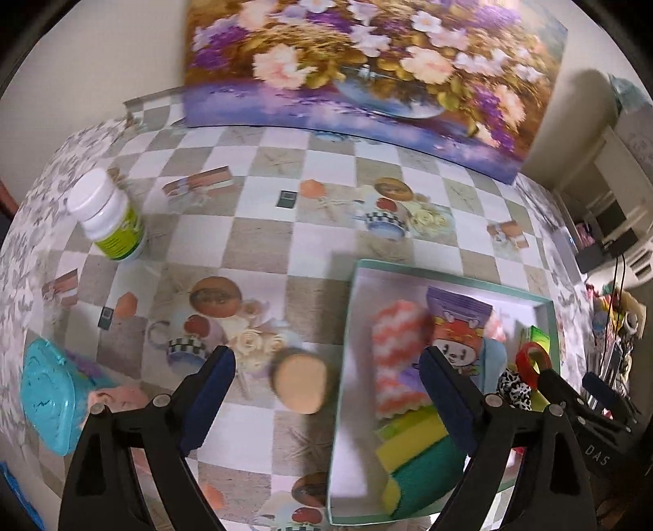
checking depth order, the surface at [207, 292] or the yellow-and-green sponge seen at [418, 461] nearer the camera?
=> the yellow-and-green sponge seen at [418, 461]
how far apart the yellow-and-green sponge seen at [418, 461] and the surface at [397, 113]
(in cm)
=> roughly 39.9cm
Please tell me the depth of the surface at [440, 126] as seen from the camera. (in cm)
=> roughly 30.1cm
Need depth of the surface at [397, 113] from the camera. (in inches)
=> roughly 11.6in
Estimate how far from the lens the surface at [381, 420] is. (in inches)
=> roughly 7.3in
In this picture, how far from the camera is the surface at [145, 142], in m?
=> roughly 0.288m
